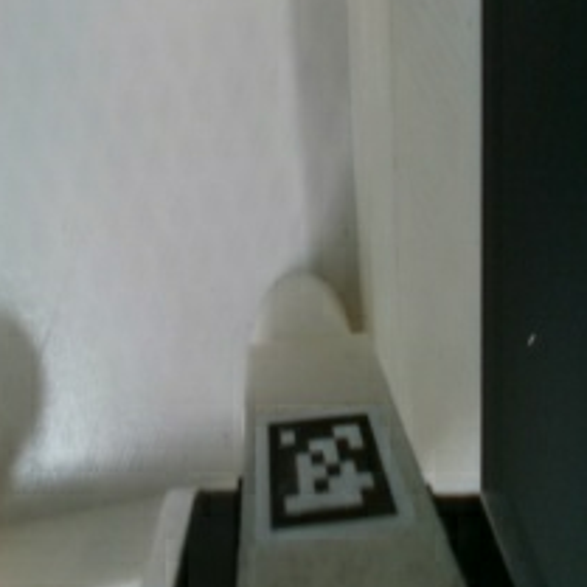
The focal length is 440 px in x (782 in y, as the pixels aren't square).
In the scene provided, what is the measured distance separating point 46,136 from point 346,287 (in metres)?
0.089

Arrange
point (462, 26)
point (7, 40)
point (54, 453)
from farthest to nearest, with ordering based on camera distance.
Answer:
point (54, 453), point (7, 40), point (462, 26)

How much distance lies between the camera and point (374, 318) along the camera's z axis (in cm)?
11.1

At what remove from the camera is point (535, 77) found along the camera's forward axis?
0.422 ft

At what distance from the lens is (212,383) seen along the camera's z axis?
0.140m

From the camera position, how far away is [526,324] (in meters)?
0.142

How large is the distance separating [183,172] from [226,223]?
0.014m

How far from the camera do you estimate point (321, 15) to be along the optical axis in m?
0.122

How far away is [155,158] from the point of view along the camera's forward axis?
128 millimetres

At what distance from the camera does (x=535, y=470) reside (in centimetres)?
15.1

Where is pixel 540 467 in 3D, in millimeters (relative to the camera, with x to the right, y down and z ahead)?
(85, 34, 151)

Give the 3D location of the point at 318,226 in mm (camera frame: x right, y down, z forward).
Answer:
(8, -11, 132)

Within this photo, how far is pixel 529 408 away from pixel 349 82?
8.7 centimetres

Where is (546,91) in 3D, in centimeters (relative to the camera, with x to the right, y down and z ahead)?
(7.5, -3.4, 12.9)

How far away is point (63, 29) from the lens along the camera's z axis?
0.121m

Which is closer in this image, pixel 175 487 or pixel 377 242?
pixel 377 242

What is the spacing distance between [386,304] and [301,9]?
5.1 cm

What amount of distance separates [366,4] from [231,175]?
0.049 m

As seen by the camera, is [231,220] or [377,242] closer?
[377,242]

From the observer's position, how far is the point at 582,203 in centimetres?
13.6

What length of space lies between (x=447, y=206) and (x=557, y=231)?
5.5 centimetres

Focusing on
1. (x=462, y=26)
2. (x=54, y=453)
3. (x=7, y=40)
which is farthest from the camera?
(x=54, y=453)

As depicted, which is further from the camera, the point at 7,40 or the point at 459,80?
the point at 7,40
